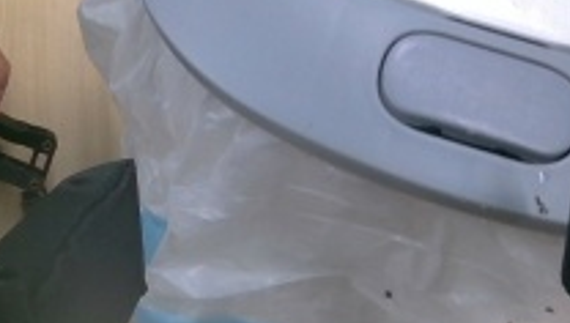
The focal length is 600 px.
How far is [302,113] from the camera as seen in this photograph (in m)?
0.118

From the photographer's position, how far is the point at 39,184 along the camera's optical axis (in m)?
0.325

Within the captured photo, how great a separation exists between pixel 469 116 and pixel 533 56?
20 millimetres

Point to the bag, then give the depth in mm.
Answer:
[338,253], 146 mm

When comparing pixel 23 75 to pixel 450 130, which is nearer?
pixel 450 130

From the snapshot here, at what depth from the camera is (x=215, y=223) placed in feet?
0.488

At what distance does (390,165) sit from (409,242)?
1.12 inches

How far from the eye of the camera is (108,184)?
0.089m

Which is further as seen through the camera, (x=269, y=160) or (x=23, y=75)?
(x=23, y=75)

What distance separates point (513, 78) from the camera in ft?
0.388

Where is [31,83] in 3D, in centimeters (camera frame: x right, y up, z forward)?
(-17.1, 5.3, 40.5)

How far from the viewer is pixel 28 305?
0.065m

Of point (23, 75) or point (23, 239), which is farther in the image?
point (23, 75)

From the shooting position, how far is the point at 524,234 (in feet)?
0.400

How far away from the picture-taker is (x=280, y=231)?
0.487 ft

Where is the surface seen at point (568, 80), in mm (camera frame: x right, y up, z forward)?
(58, 16, 119)

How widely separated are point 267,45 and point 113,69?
57mm

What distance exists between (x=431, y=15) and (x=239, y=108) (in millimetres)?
44
